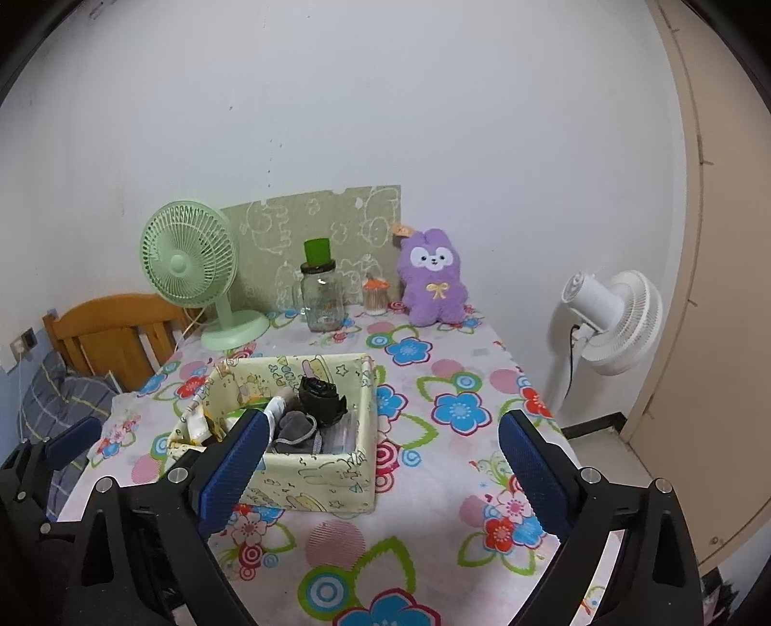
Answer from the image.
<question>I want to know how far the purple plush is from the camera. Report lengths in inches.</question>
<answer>23.6</answer>
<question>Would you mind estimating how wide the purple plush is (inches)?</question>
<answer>4.7</answer>
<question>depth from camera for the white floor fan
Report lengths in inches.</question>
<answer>21.7</answer>
